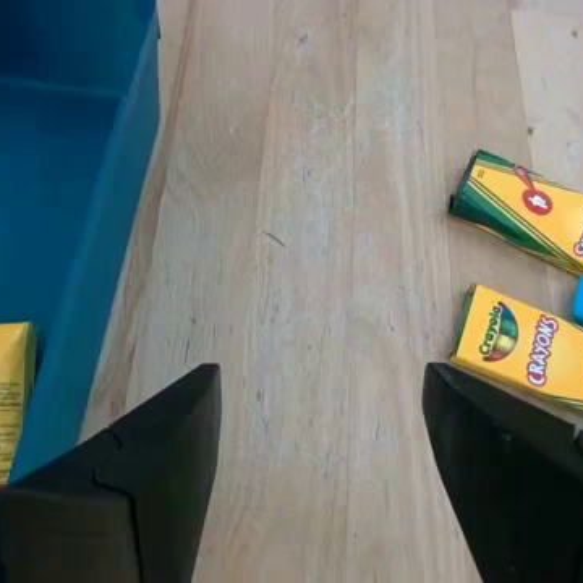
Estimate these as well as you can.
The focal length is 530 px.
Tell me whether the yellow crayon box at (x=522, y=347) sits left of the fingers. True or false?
False
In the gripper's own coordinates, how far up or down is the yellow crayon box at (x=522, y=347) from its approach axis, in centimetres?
Go 4.3 centimetres down.
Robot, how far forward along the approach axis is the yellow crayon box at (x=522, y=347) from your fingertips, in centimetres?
Roughly 10.5 centimetres ahead of the tips.
